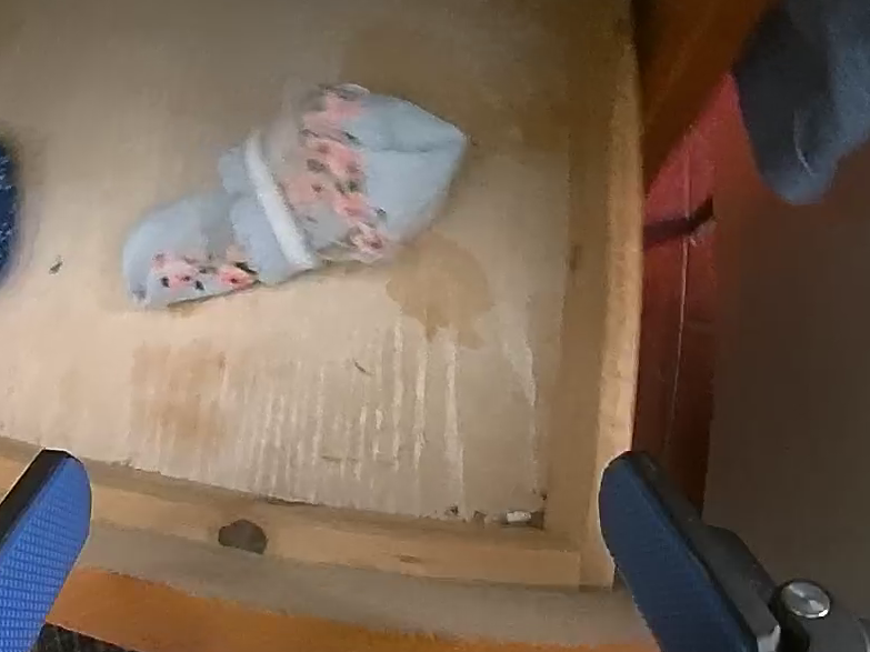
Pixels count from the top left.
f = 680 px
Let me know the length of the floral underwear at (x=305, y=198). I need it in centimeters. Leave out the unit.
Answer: 12.0
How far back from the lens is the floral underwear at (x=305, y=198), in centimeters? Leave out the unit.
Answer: 23.6
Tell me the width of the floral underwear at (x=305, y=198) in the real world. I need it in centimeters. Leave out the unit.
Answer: 5.7
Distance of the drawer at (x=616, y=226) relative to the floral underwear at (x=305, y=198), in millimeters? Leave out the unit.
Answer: 105
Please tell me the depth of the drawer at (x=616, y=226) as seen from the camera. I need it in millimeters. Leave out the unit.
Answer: 196
